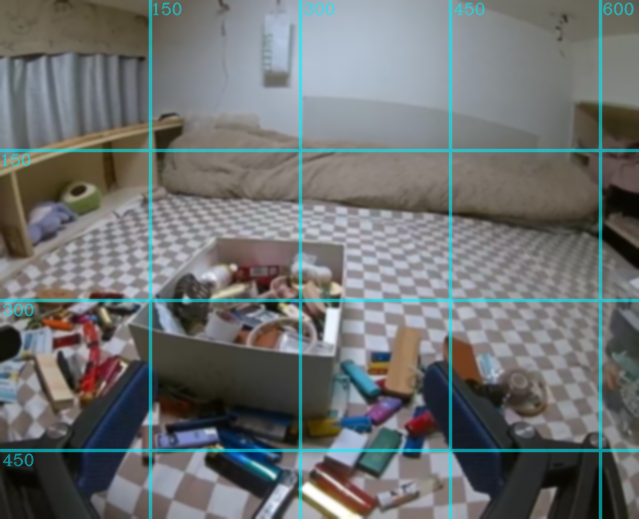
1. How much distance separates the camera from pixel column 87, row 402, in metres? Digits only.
0.306
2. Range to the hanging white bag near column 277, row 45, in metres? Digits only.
1.112
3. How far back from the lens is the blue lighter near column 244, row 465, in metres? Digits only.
0.277
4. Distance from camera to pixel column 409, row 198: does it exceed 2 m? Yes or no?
No.
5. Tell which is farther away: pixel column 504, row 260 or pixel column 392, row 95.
pixel column 392, row 95
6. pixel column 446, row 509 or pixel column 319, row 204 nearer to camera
pixel column 446, row 509
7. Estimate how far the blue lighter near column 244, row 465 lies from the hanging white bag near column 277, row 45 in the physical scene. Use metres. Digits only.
1.412
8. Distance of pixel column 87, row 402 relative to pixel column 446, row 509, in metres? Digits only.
0.463
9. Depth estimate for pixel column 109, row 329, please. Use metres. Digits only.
0.463
